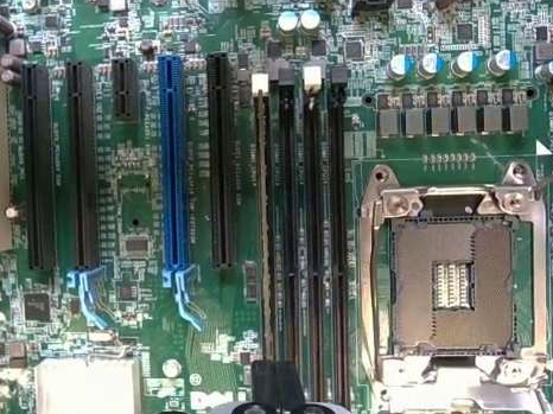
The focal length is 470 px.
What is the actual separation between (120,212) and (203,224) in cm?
3.8

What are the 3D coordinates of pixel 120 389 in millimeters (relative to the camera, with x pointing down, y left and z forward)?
(79, 67, 197)

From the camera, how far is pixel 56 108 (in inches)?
7.88

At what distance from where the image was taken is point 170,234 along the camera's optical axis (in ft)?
0.639

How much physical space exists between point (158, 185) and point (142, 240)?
25mm

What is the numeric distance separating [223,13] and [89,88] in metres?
0.067

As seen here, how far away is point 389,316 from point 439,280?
0.026 metres

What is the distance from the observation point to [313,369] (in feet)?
0.669

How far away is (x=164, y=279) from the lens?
0.631 ft

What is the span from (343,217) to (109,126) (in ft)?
0.361

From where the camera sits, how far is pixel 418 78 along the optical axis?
201 millimetres

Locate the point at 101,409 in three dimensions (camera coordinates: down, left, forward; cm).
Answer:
(8.8, 7.6, 19.6)

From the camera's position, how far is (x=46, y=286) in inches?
8.03

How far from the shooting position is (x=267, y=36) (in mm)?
199

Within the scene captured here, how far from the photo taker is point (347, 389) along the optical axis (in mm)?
205

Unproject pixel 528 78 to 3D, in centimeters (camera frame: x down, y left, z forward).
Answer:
(-5.3, -10.5, 20.1)

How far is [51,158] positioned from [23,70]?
0.128 ft

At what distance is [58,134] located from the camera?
0.201m
